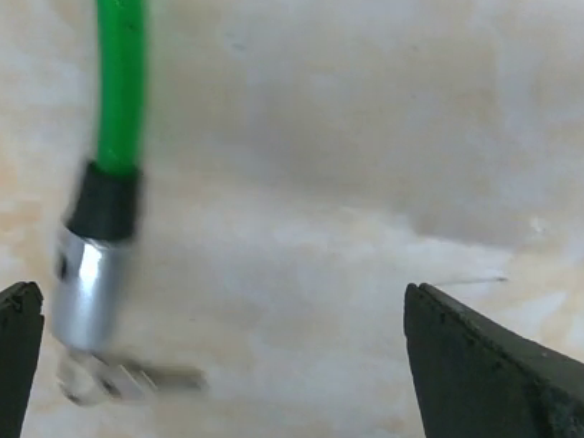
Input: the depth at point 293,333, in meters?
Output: 0.20 meters
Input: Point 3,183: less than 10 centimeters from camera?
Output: no
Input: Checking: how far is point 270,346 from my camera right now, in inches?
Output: 8 inches
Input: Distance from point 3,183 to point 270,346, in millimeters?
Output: 102 millimeters
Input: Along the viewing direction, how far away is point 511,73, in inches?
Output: 6 inches
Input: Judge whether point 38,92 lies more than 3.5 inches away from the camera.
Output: yes
